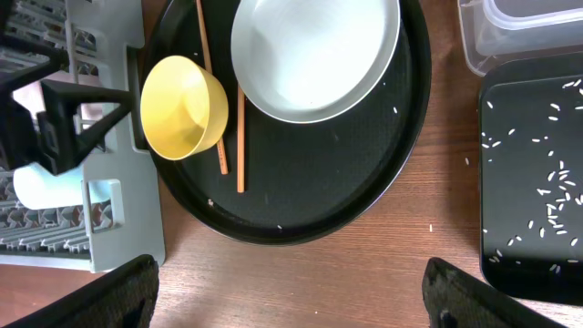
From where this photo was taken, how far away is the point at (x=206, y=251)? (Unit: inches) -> 15.8in
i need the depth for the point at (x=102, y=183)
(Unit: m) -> 0.367m
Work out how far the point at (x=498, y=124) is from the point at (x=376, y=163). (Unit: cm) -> 11.2cm
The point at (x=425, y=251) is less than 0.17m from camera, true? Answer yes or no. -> no
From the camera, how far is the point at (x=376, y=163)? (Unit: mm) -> 305mm
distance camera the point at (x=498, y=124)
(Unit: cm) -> 26.2cm
